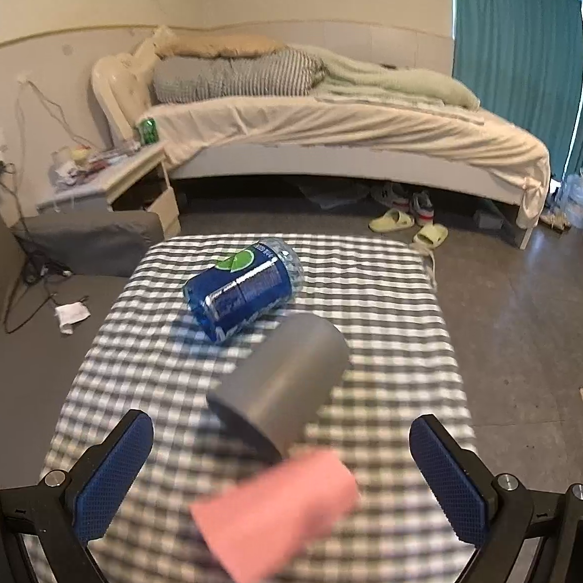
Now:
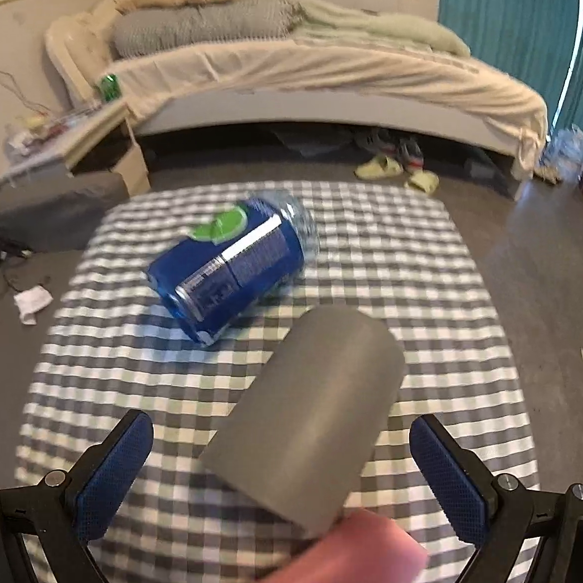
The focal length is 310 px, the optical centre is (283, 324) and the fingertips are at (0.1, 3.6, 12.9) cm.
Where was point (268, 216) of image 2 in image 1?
[269, 257]
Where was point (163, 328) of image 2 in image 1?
[191, 331]
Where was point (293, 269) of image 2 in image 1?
[284, 295]
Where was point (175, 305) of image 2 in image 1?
[201, 312]
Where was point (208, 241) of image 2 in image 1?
[227, 270]
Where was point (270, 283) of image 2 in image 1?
[267, 302]
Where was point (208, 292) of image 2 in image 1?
[224, 302]
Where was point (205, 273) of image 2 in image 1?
[224, 290]
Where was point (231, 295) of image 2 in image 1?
[239, 306]
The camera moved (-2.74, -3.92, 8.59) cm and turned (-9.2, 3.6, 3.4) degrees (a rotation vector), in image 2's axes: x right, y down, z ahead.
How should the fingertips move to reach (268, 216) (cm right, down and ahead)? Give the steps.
Same point in image 1: (269, 257)
Lens distortion: small
Corrected for the turn = (269, 257) rotated by (9.2, -3.6, -3.4) degrees = (242, 204)
Parallax in x = 242 − 268 = -26 px
Pixels from centre = 242 − 283 = -41 px
Depth = (focal length × move right − pixels from centre × move ahead) / parallax = (310 × (-2.74) − (-41) × 8.59) / (-26) = (-849.4 − (-352.19)) / (-26) = -497.21 / (-26) = 19.1 cm
Right of the camera ≈ -1.0 cm
Down from the camera ≈ -7.0 cm
Offset = (right, down, depth) − fingertips = (-1.0, -7.0, 19.1) − (0.1, 3.6, 12.9) = (-1.1, -10.6, 6.2) cm
Would the fingertips close on that exact spot? no
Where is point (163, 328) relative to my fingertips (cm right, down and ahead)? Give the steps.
Same point in image 1: (191, 331)
Lens distortion: small
Corrected for the turn = (191, 331) rotated by (9.2, -3.6, -3.4) degrees = (168, 287)
Parallax in y = 287 − 328 = -41 px
Pixels from centre = 287 − 324 = -37 px
Depth = (focal length × move down − pixels from centre × move ahead) / parallax = (310 × (-3.92) − (-37) × 8.59) / (-41) = (-1215.2 − (-317.83)) / (-41) = -897.37 / (-41) = 21.9 cm
Right of the camera ≈ -9.0 cm
Down from the camera ≈ 0.3 cm
Offset = (right, down, depth) − fingertips = (-9.0, 0.3, 21.9) − (0.1, 3.6, 12.9) = (-9.1, -3.3, 9.0) cm
Would the fingertips close on that exact spot? no
